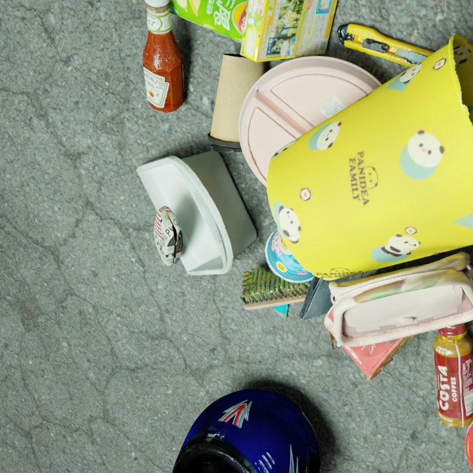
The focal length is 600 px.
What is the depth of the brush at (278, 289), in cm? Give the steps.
Edges: (241, 292), (309, 283)
Physical size parallel to the image plane ≈ 11.2 cm
Size in pixels = √((309 - 241)² + (292 - 283)²) = 69 px
Distance = focal length · physical size / size in pixels = 600 · 11.2 / 69 = 97.4 cm
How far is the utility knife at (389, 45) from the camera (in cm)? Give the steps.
Edges: (337, 29), (424, 58)
Physical size parallel to the image plane ≈ 11.9 cm
Size in pixels = √((424 - 337)² + (58 - 29)²) = 92 px
Distance = focal length · physical size / size in pixels = 600 · 11.9 / 92 = 77.6 cm
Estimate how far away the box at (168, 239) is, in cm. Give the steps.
Edges: (160, 207), (175, 263)
Physical size parallel to the image plane ≈ 10.0 cm
Size in pixels = √((175 - 160)² + (263 - 207)²) = 58 px
Distance = focal length · physical size / size in pixels = 600 · 10.0 / 58 = 103.4 cm
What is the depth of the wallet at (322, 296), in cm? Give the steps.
Edges: (300, 317), (365, 274)
Physical size parallel to the image plane ≈ 12.0 cm
Size in pixels = √((365 - 300)² + (317 - 274)²) = 78 px
Distance = focal length · physical size / size in pixels = 600 · 12.0 / 78 = 92.3 cm
